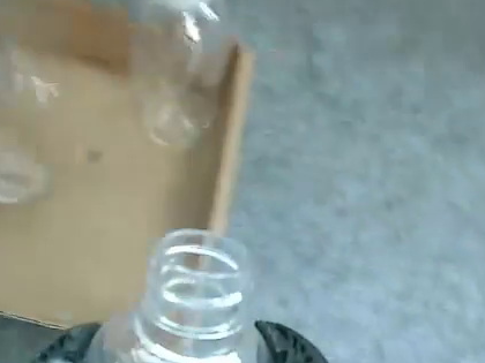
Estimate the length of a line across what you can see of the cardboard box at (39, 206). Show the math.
Physical span ≈ 15.7 cm
Edges: (8, 315), (98, 7)
Apparent span = √((98 - 8)² + (315 - 7)²) = 321 px
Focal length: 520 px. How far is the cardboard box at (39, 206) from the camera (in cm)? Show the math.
Depth = focal length · physical span / apparent span = 520 · 15.7 / 321 = 25.4 cm
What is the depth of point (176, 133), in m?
0.285
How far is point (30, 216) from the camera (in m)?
0.268
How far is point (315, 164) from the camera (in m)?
0.290
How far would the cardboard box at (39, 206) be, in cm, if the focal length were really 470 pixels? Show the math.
Depth = focal length · physical span / apparent span = 470 · 15.7 / 321 = 23.0 cm
